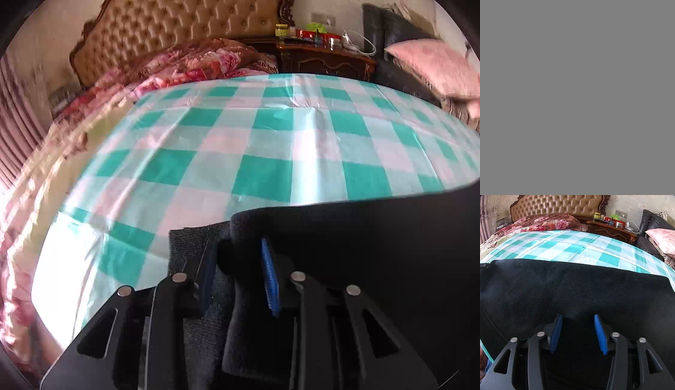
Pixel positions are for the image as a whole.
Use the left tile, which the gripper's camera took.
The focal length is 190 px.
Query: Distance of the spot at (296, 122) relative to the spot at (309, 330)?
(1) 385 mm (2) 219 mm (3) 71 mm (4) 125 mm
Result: (2)
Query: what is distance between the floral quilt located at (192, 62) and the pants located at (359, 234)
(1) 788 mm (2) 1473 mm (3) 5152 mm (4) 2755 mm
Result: (1)
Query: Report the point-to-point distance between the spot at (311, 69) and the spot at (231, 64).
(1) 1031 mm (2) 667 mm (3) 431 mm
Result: (3)
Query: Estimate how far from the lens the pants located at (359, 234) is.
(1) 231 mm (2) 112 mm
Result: (2)
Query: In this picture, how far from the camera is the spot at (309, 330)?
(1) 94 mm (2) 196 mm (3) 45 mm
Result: (3)
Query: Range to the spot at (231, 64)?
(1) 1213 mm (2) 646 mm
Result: (2)
